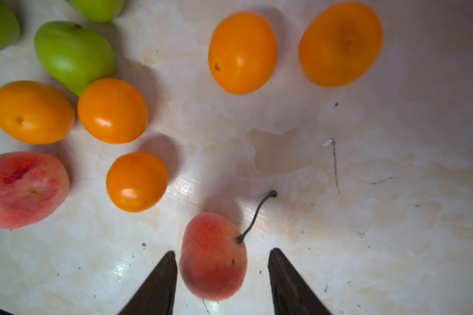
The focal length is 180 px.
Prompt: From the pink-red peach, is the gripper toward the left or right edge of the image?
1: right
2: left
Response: 1

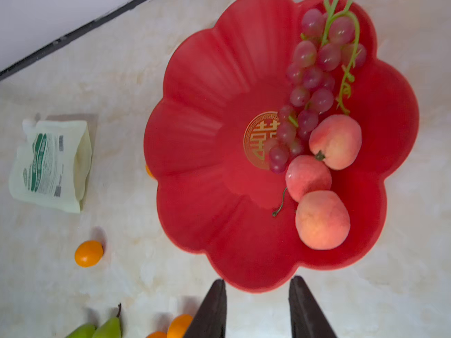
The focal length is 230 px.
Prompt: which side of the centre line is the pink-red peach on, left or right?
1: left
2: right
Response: 2

